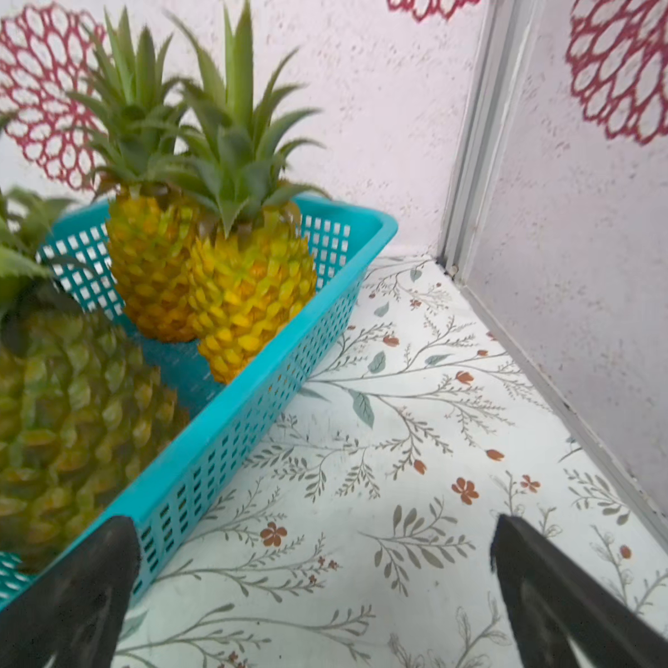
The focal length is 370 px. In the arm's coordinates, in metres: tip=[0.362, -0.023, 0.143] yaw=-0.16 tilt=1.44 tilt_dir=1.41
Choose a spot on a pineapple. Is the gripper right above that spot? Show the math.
Pineapple: at (37, 407)
Where the gripper would land: below the picture
Offset right in the picture ≈ -0.110 m
Offset up in the picture ≈ 0.053 m
Picture right, in the arm's axes = (cos(yaw), sin(yaw)) = (cos(-0.16), sin(-0.16)) = (0.987, -0.159)
Picture up, in the arm's axes = (-sin(yaw), cos(yaw)) = (0.159, 0.987)
Move = offset right * picture right + offset up * picture up = -0.110 * (0.987, -0.159) + 0.053 * (0.159, 0.987) = (-0.100, 0.070) m
Target = tip + move = (0.362, -0.023) + (-0.100, 0.070) = (0.262, 0.047) m
Distance to move = sqrt((-0.100)^2 + 0.070^2) = 0.122 m
Lined up (within 0.02 m)? 0.122 >= 0.02, so no
